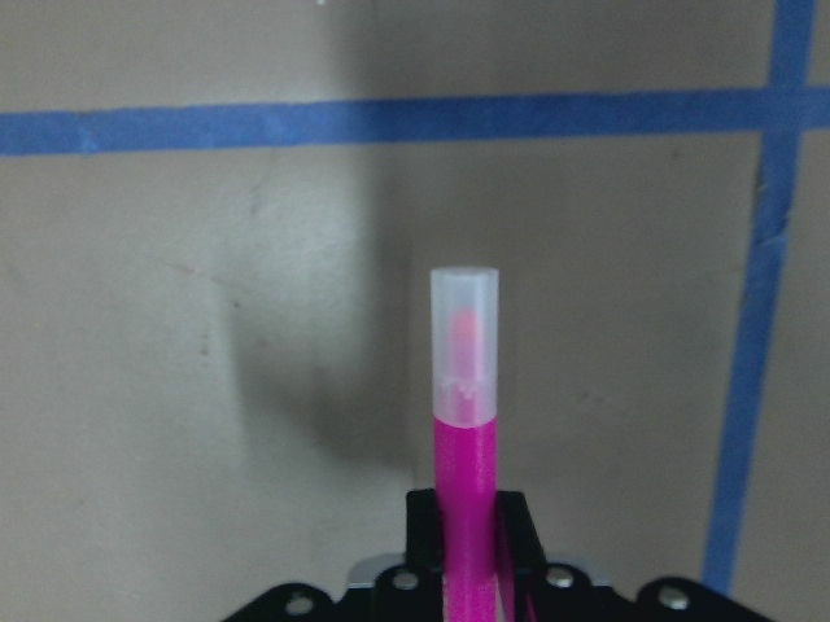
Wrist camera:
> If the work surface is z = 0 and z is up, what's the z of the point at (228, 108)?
0.0 centimeters
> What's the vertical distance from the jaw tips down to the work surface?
2.9 centimeters
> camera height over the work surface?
16.9 centimeters
